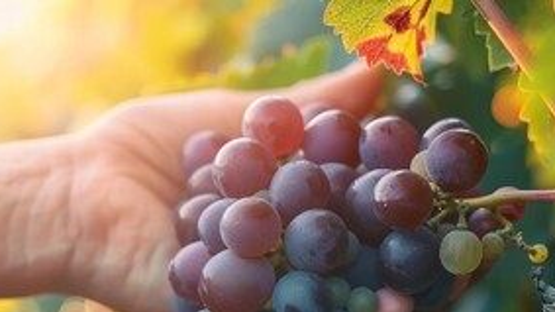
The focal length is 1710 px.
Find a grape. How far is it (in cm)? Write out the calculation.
Location: (236, 285)
Edges: (199, 289), (275, 281)
Size in the image = √((275 - 199)² + (289 - 281)²) = 76 px
Actual size ≈ 2.1 cm
Depth = focal length · actual size / size in the image = 1710 · 2.1 / 76 = 47.2 cm
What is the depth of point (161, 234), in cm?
58.8
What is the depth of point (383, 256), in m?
0.465
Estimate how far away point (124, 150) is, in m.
0.618
